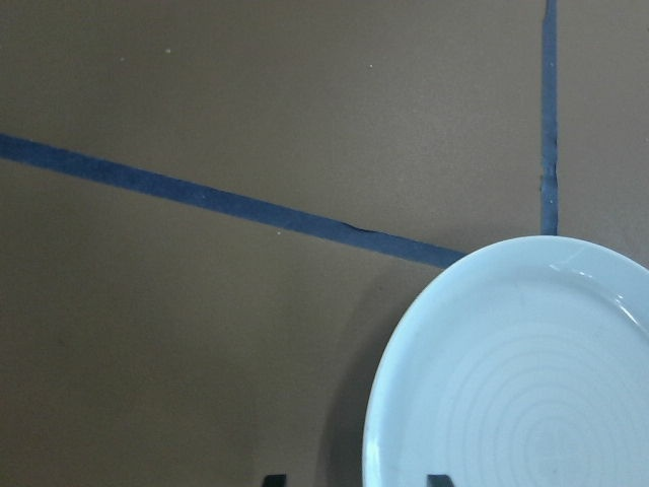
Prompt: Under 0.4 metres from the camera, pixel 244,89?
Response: yes

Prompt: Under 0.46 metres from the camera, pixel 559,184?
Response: yes

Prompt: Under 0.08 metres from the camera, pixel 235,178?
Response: no

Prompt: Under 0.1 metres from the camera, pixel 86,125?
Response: no

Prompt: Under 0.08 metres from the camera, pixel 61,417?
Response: no

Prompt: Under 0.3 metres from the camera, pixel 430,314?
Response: yes

